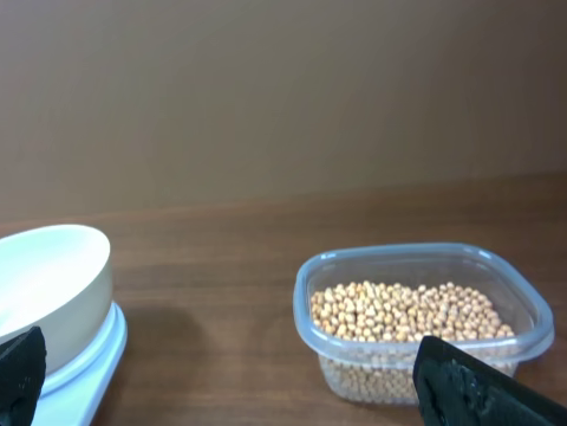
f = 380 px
With respect to the gripper, is the bowl @ (28, 282) located on the left or on the right?

left

Give the up/down error between the gripper's forward axis and the scale @ (73, 389), measured in the wrist camera view. (in millimeters) Just the number. Positive means up.

-180

How far must you still advance to be level with the bowl @ (28, 282) in millimeters? Just the number.

251

Determine the left-right offset of the scale @ (73, 389) from the fingertips. (in millimeters) Just the number. Positive means right.

-125

